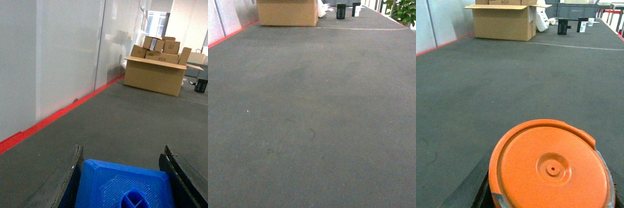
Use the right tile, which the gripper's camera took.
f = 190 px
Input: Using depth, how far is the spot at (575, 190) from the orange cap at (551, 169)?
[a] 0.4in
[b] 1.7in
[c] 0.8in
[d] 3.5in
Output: a
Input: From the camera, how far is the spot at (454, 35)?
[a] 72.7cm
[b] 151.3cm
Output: b
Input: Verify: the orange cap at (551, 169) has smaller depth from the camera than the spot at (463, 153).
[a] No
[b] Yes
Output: b
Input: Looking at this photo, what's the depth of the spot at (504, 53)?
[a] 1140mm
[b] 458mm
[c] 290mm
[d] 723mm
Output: a
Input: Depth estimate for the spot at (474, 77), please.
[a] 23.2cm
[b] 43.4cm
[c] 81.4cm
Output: c
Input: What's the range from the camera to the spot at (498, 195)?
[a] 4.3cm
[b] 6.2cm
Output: b
